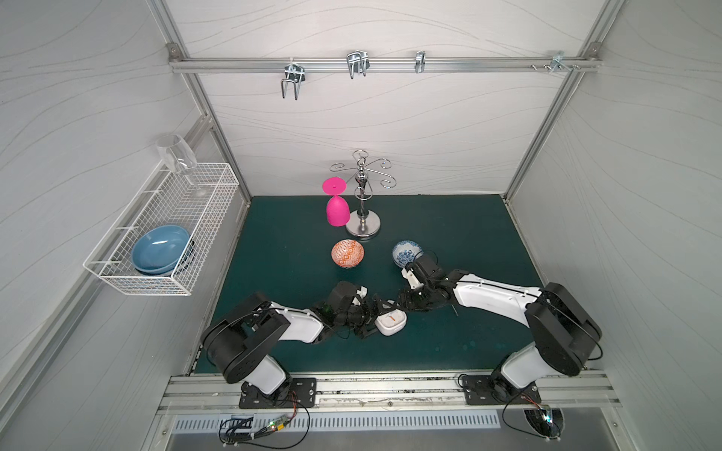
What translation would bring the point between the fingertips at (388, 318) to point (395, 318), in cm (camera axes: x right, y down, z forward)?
2.2, 0.0, 0.6
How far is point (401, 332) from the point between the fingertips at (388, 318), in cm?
5.9
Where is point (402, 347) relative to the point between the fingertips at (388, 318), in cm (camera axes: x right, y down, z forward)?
4.3, 8.2, -1.2
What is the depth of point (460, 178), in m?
1.20
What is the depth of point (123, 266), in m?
0.59
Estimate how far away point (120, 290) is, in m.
0.58
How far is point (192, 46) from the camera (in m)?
0.80
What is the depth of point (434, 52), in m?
0.81
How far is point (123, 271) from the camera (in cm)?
59.4
